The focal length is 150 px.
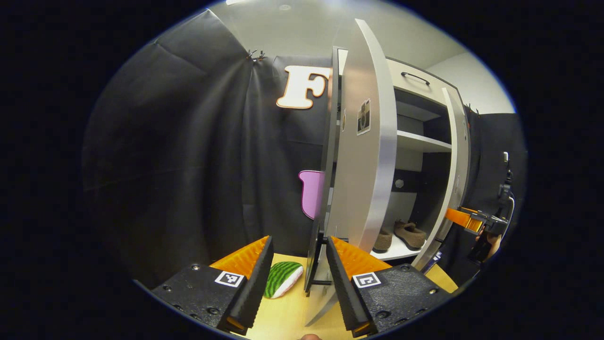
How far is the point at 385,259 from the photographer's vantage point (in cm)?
40.6

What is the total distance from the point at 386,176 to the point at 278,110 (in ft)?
2.303

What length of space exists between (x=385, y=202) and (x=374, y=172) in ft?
0.114

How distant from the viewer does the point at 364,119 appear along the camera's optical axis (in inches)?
6.66

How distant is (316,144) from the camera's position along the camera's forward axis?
2.230 feet

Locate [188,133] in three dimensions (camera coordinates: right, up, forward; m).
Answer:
(-0.442, 0.169, 0.442)

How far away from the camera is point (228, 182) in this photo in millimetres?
675

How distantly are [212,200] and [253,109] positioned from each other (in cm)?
57.1

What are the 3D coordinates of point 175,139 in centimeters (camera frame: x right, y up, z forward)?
(-46.1, 13.3, 39.1)

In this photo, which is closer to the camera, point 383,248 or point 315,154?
point 383,248

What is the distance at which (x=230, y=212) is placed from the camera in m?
0.684

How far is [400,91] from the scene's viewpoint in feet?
1.189

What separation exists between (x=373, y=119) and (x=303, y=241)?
76.6 cm

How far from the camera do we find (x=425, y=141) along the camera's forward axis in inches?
14.25

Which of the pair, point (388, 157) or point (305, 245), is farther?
point (305, 245)

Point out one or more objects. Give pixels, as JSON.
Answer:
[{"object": "cabinet", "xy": [420, 141]}]

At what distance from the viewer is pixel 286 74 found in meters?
0.667

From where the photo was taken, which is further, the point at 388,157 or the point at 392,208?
the point at 392,208
